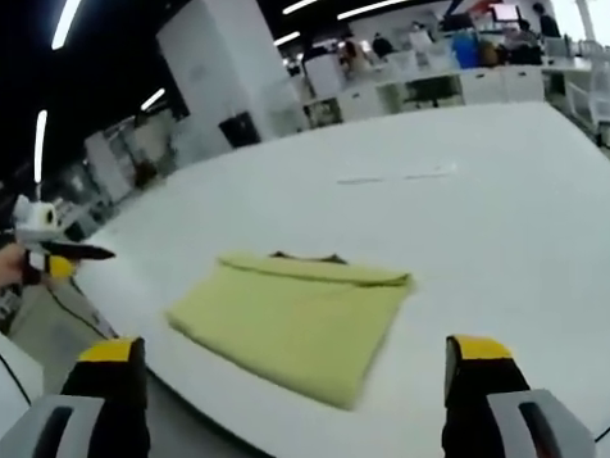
How much distance separates the camera from the surface at (396,32)?
Estimated at 6196 mm.
By what amount is the surface at (306,96) deeper than the surface at (251,230)?
Looks like 2057 mm.
Could you estimate how far the surface at (347,91) is from the camera?
That's 2297 mm.
